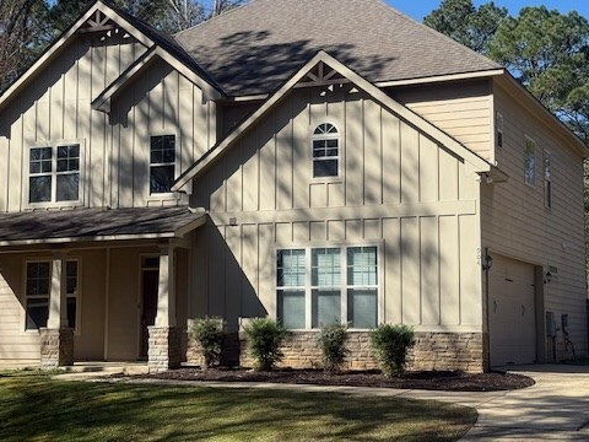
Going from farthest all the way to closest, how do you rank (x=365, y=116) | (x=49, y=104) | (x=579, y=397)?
(x=49, y=104) > (x=365, y=116) > (x=579, y=397)

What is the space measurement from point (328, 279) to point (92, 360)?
249 inches

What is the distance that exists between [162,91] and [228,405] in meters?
10.0

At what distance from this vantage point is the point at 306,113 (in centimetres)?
1840

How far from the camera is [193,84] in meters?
20.1

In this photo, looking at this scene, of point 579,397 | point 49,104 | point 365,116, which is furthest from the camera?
point 49,104

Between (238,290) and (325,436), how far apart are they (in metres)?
8.31

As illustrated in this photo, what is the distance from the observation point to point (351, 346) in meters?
17.4

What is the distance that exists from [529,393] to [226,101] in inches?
392

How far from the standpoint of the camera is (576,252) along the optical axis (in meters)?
25.9

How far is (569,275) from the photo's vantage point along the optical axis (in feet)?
82.0

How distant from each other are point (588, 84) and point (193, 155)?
80.2ft

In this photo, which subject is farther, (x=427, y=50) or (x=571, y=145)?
(x=571, y=145)

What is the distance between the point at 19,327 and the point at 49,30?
1565 centimetres

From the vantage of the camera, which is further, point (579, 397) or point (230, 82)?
point (230, 82)

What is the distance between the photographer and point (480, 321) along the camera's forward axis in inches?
650

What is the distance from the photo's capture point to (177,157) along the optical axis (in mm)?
20227

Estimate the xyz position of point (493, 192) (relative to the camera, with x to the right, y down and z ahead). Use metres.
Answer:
(4.10, -0.59, 17.94)

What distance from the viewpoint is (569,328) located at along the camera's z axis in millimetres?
24441

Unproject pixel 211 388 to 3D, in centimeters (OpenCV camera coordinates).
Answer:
(-134, 271, 1416)

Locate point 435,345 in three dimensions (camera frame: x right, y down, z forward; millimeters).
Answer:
(2699, 2393, 16776)

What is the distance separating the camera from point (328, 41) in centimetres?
2172
